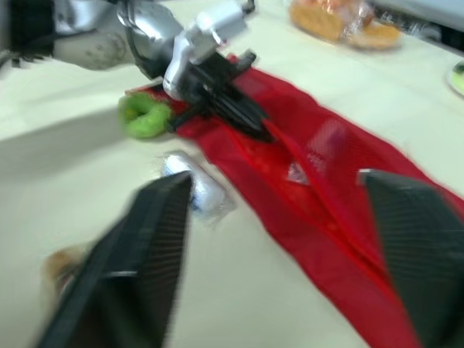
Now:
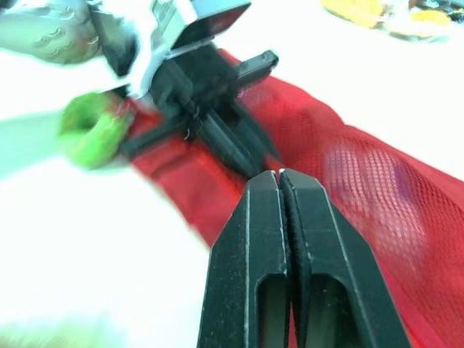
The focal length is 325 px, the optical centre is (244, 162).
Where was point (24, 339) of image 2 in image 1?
hidden
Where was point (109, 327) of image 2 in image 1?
hidden
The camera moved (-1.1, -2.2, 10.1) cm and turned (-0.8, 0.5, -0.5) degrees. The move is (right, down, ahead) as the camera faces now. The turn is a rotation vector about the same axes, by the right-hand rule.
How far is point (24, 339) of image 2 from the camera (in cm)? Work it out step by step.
Match in image 1: hidden, so can't triangulate
Depth ≈ 15.6 cm
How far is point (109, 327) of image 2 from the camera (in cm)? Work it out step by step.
Match in image 1: hidden, so can't triangulate
Depth ≈ 16.5 cm
